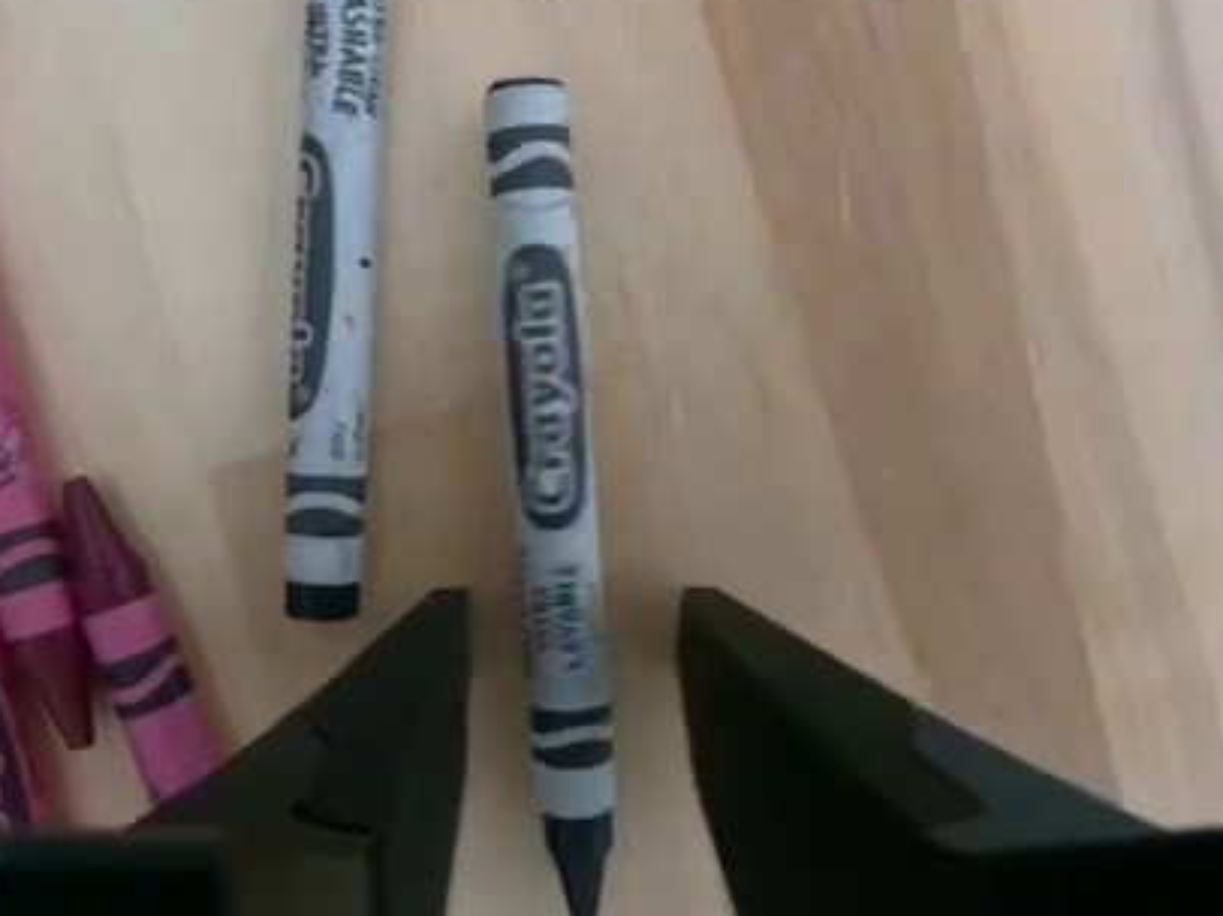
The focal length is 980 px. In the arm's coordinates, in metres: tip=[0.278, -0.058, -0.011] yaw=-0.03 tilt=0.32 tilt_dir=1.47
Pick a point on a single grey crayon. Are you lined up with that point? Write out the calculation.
Single grey crayon: at (546, 450)
Spot straight below the gripper: (582, 623)
Error right in the picture ≈ -0.005 m
Error up in the picture ≈ 0.020 m
Picture right, in the arm's axes = (cos(yaw), sin(yaw)) = (cos(-0.03), sin(-0.03)) = (1.000, -0.030)
Picture up, in the arm's axes = (-sin(yaw), cos(yaw)) = (0.030, 1.000)
Move = error right × picture right + error up × picture up = -0.005 × (1.000, -0.030) + 0.020 × (0.030, 1.000) = (-0.004, 0.020) m
New position = tip + move = (0.278, -0.058) + (-0.004, 0.020) = (0.274, -0.038) m
Length of the move = √((-0.004)² + 0.020²) = 0.02040 m
Lined up (within 0.02 m)? 0.02040 ≥ 0.02, so no
